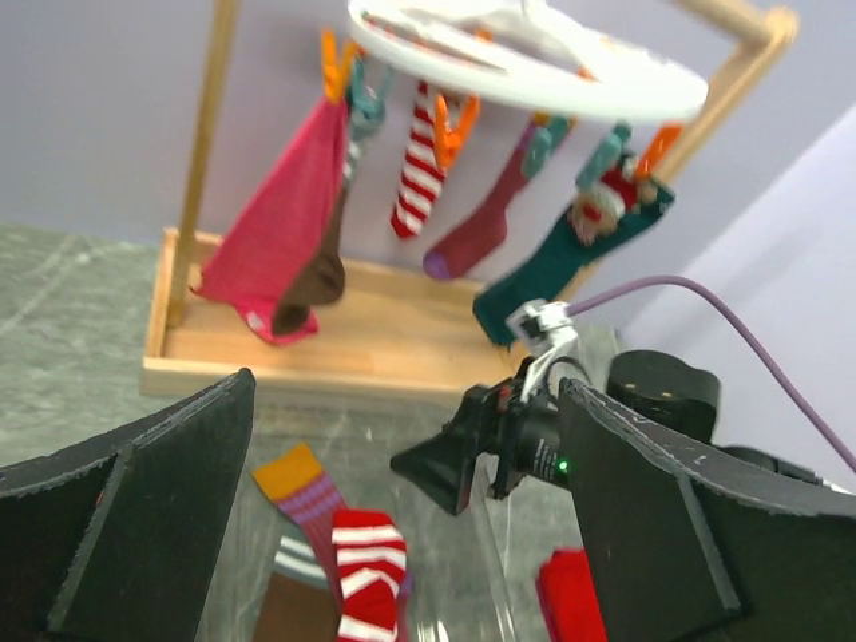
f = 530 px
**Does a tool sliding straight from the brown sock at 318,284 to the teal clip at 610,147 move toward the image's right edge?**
yes

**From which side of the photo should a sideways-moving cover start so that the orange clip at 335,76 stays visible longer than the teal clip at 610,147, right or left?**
right

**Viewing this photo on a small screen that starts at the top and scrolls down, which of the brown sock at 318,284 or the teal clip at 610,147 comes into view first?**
the teal clip

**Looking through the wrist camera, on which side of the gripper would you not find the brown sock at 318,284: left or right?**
right

